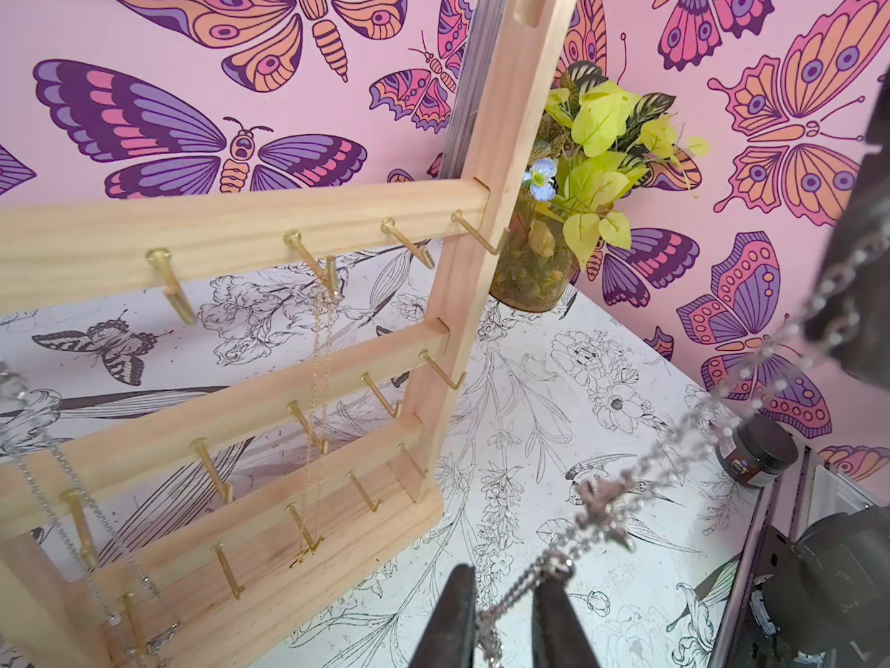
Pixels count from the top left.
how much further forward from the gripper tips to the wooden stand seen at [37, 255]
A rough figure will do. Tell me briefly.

Approx. 2 inches.

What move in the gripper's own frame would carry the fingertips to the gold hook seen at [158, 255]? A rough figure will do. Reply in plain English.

4 inches to the left, 2 inches up and 3 inches forward, relative to the hand.

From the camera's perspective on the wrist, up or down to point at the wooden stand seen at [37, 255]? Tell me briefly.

Looks like up.

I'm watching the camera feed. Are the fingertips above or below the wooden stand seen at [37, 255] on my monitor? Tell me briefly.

In the picture, the fingertips are below the wooden stand seen at [37, 255].

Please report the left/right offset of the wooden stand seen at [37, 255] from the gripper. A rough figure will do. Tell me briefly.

My estimate is 5 inches to the left.

